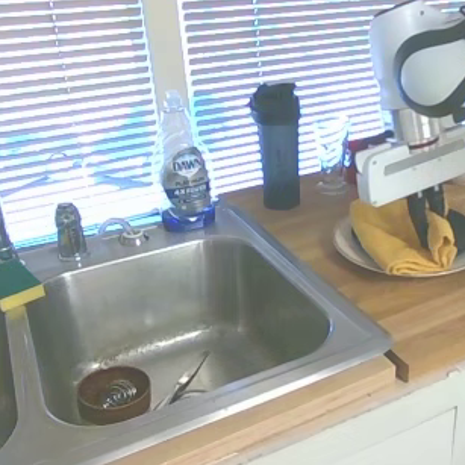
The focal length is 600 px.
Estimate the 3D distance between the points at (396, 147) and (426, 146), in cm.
4.3
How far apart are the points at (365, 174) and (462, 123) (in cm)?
16.2
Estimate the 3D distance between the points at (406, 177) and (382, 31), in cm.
20.3
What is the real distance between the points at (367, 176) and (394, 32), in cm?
19.2
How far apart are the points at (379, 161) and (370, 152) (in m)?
0.019
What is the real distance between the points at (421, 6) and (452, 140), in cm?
19.7
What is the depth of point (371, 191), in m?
0.833
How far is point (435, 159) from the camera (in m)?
0.864
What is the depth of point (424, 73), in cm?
67.6
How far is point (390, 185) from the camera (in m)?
0.842
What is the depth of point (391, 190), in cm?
84.5
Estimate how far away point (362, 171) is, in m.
0.837
